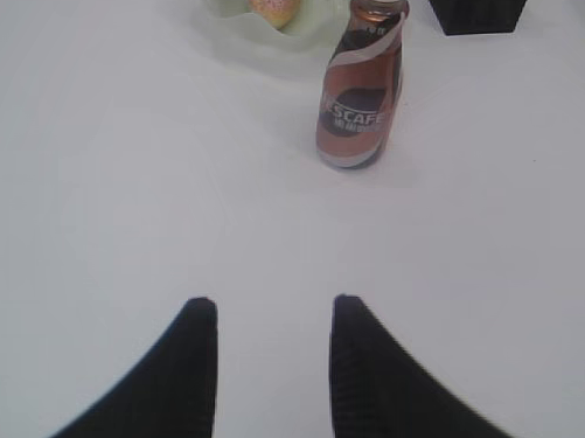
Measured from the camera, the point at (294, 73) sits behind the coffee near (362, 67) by 0.15 metres.
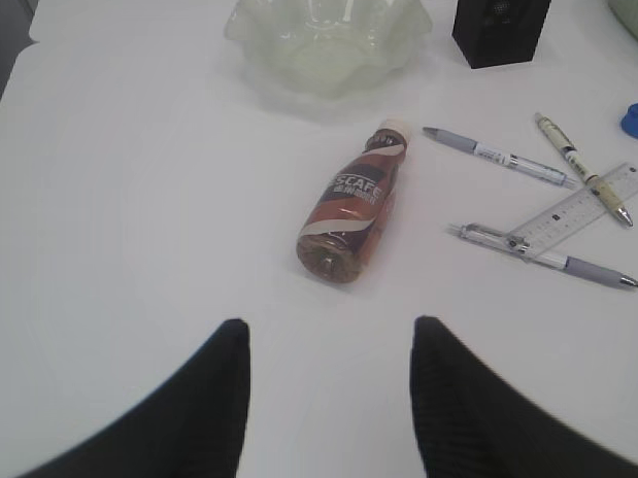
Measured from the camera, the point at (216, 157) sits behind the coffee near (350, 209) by 0.12 metres.
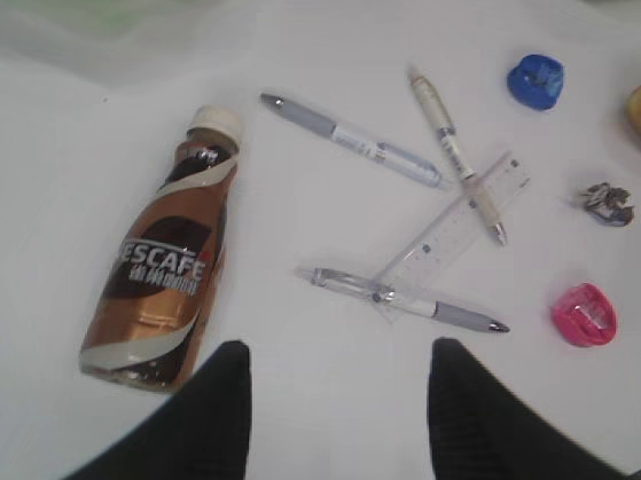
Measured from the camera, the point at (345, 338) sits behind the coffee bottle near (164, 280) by 0.07 metres.
